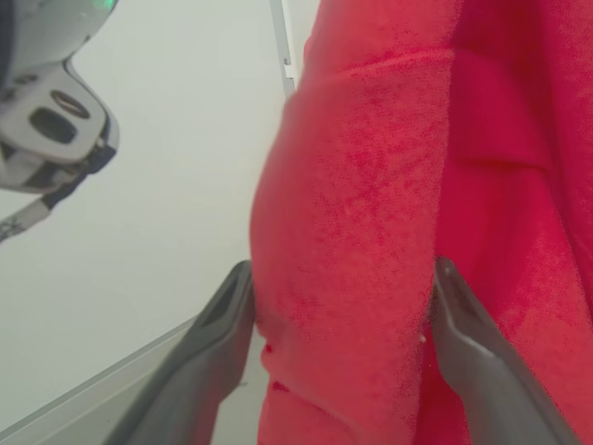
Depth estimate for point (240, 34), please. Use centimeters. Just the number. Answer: 73.5
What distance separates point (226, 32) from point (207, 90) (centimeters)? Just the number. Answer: 10.4
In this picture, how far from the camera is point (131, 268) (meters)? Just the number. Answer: 0.694
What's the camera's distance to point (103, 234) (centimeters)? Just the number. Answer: 64.9
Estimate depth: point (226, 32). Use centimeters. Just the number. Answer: 71.7
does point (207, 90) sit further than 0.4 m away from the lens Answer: yes
